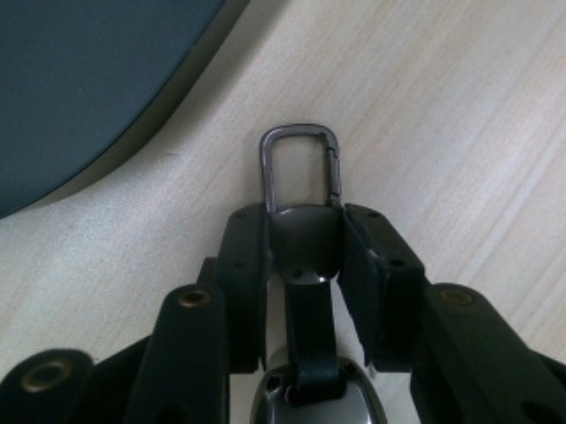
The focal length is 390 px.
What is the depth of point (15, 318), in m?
0.106
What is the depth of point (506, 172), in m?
0.116
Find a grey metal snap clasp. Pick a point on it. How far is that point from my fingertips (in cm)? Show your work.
Where the fingertips would meet: at (299, 237), depth: about 11.4 cm
Grey metal snap clasp: at (299, 166), depth: about 10.8 cm
Forward = object depth - fingertip depth = 10.8 - 11.4 = -0.6 cm
Right of the fingertips: about 0.0 cm
Down from the fingertips: about -2.0 cm
Straight-line distance = sqrt(forward^2 + right^2 + down^2) = sqrt((-0.6)^2 + 0.0^2 + (-2.0)^2) = 2.1 cm
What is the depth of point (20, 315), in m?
0.106
